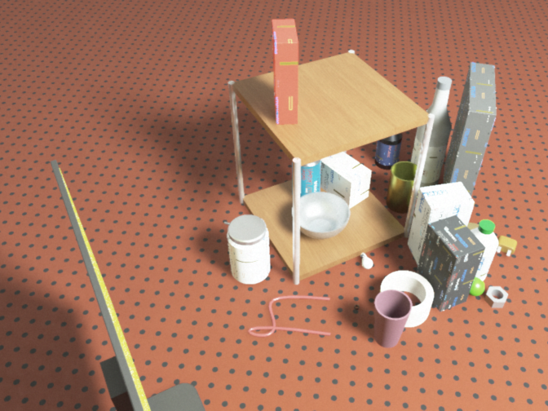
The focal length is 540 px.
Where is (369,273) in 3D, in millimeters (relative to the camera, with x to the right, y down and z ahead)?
(206, 146, 1145)

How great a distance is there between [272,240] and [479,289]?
450 mm

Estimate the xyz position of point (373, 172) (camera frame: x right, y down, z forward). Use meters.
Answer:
(0.258, -0.086, 1.387)

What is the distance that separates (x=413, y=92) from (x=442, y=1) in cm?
73.2

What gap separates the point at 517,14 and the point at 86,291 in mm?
1873

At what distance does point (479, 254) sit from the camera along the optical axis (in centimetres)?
97.6

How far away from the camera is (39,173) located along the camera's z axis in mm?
1414

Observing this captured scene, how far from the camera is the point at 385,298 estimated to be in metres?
0.99

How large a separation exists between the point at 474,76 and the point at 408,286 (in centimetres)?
47.9

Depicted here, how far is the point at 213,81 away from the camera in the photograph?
68.03 inches

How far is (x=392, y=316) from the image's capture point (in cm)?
102.0

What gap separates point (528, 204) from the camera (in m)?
1.29

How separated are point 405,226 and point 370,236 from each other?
0.08 m

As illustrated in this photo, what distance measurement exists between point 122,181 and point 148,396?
600mm

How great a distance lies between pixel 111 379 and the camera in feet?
2.23

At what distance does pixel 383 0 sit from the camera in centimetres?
216.5

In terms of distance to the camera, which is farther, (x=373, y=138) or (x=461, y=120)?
(x=461, y=120)

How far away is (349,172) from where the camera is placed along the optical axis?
1236 millimetres

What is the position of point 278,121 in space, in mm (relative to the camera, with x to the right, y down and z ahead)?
(9, -151, 978)

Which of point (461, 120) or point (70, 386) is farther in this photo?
point (461, 120)
